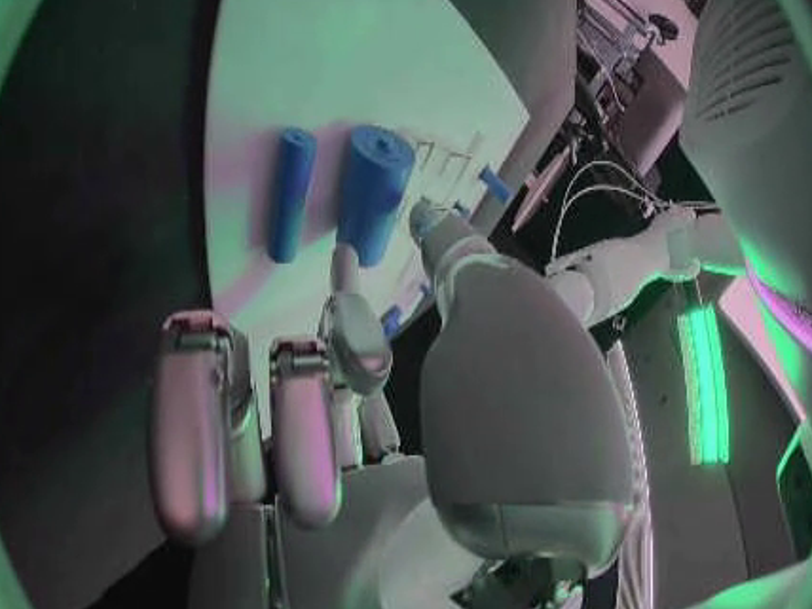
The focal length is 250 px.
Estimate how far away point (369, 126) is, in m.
0.116
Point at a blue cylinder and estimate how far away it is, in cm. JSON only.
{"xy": [378, 166], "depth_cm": 10.4}
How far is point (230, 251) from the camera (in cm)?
9.9
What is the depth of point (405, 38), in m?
0.094
